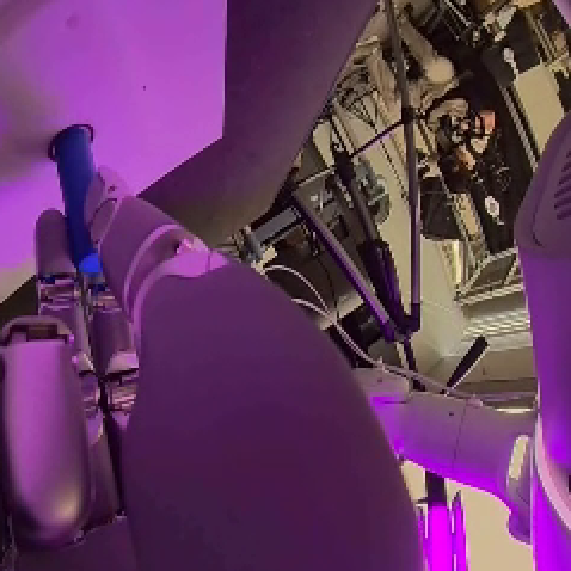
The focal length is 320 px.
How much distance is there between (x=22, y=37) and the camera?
61mm

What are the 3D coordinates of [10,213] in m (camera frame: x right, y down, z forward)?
(-0.130, -0.032, 0.115)

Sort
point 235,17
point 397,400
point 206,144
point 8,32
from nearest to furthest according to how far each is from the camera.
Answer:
point 8,32, point 235,17, point 206,144, point 397,400

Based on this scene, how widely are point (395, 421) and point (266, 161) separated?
33.4 centimetres

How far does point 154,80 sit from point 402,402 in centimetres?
45.4

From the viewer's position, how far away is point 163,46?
11.7 cm

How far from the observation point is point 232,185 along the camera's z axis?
1.195 ft

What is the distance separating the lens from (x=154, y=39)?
109mm

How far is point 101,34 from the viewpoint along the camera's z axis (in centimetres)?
8.6

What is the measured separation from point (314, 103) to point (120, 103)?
221 mm

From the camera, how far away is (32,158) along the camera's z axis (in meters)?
0.102

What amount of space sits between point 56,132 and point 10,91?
0.032 meters

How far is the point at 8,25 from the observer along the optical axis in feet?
0.182

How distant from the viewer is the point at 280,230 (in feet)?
4.538

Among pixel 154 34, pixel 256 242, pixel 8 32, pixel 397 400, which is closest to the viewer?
pixel 8 32

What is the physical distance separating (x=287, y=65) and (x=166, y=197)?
5.20 inches

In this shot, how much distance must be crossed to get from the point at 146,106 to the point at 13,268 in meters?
0.128

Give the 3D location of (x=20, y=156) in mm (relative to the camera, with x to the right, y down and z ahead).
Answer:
(-102, -46, 95)

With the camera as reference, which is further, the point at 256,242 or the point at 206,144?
the point at 256,242

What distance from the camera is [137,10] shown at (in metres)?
0.092

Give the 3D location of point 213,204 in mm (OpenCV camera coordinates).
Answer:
(-82, -78, 373)

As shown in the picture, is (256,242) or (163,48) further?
(256,242)

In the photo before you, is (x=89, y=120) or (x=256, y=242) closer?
(x=89, y=120)
